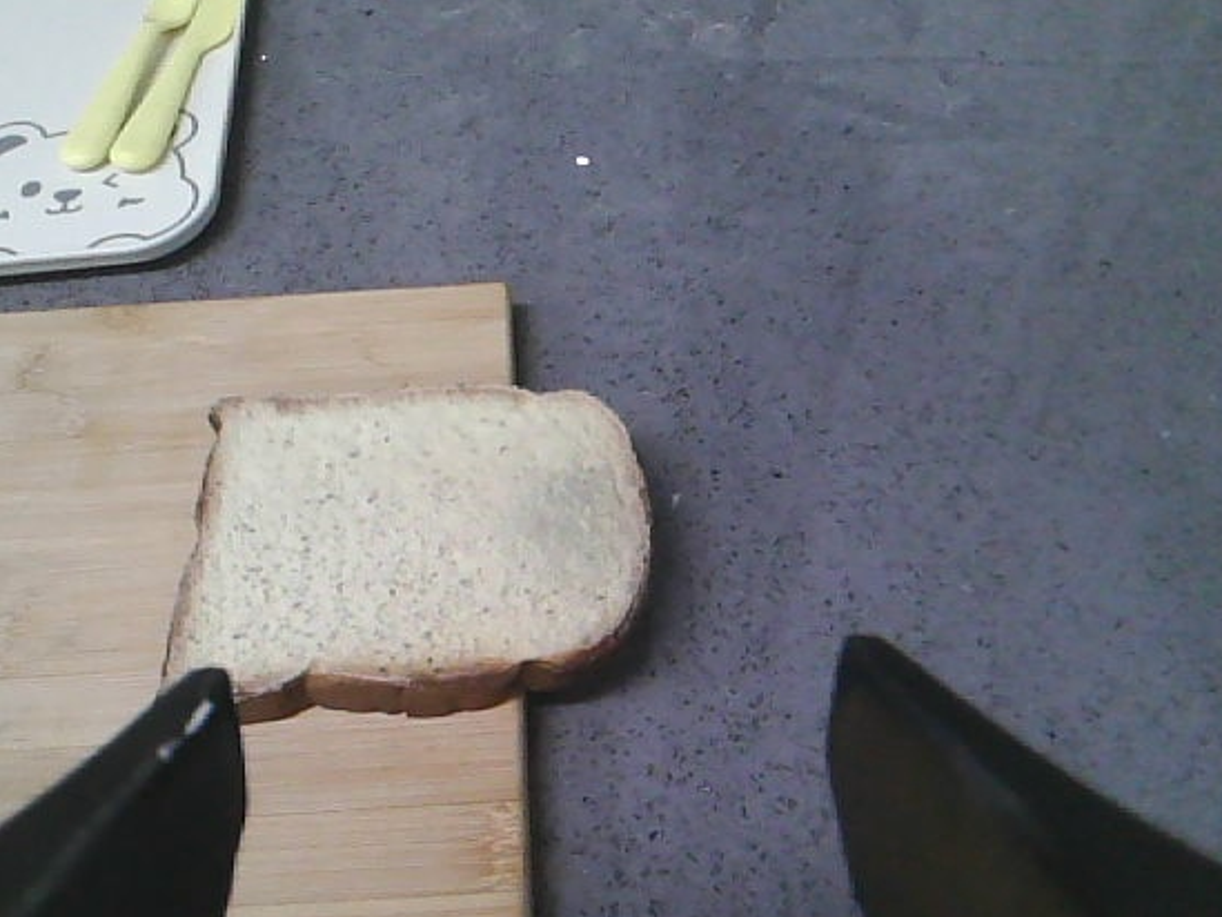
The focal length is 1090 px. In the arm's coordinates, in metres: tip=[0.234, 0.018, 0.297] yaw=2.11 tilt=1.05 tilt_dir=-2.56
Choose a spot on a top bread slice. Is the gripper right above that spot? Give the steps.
Top bread slice: pixel (412, 550)
Going straight down, the gripper lands: below the image
Offset right in the image ≈ -0.052 m
Offset up in the image ≈ 0.131 m
Image right, in the arm's axes = (cos(yaw), sin(yaw)) = (cos(2.11), sin(2.11)) = (-0.513, 0.858)
Image up, in the arm's axes = (-sin(yaw), cos(yaw)) = (-0.858, -0.513)
Move = offset right × image right + offset up × image up = -0.052 × (-0.513, 0.858) + 0.131 × (-0.858, -0.513) = (-0.086, -0.112) m
New position = tip + move = (0.234, 0.018) + (-0.086, -0.112) = (0.148, -0.094) m
Distance to move = √((-0.086)² + (-0.112)²) = 0.141 m
Lined up (within 0.02 m)? 0.141 ≥ 0.02, so no
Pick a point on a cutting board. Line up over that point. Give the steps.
Cutting board: pixel (12, 459)
Going straight down, the gripper lands: below the image
Offset right in the image ≈ -0.194 m
Offset up in the image ≈ 0.185 m
Image right, in the arm's axes = (cos(yaw), sin(yaw)) = (cos(2.11), sin(2.11)) = (-0.513, 0.858)
Image up, in the arm's axes = (-sin(yaw), cos(yaw)) = (-0.858, -0.513)
Move = offset right × image right + offset up × image up = -0.194 × (-0.513, 0.858) + 0.185 × (-0.858, -0.513) = (-0.059, -0.261) m
New position = tip + move = (0.234, 0.018) + (-0.059, -0.261) = (0.175, -0.243) m
Distance to move = √((-0.059)² + (-0.261)²) = 0.268 m
Lined up to begin with (within 0.02 m)? 0.268 ≥ 0.02, so no
